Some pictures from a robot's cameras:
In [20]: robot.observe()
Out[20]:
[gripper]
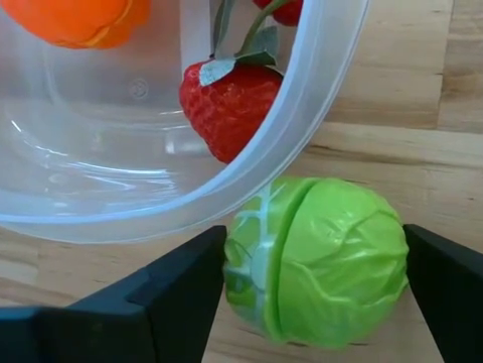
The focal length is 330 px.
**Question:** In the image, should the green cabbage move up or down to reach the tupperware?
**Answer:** up

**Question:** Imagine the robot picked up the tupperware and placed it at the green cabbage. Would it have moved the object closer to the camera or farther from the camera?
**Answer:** closer

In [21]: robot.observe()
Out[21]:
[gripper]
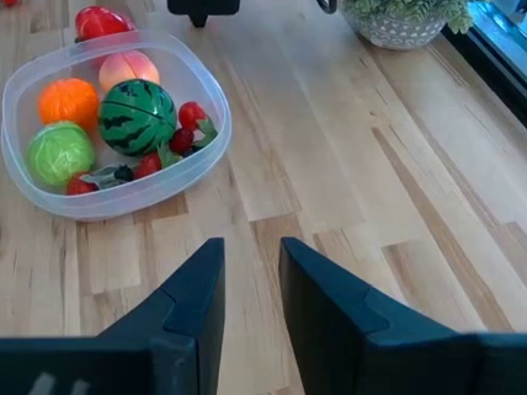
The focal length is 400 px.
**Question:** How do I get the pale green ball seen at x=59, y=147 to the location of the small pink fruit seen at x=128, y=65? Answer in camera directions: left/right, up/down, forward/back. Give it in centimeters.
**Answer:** right by 4.2 cm, up by 7.3 cm, forward by 4.2 cm

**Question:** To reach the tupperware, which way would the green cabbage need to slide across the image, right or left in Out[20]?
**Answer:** left

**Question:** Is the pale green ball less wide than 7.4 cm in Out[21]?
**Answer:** yes

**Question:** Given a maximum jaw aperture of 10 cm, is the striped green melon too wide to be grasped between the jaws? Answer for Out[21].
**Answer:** no

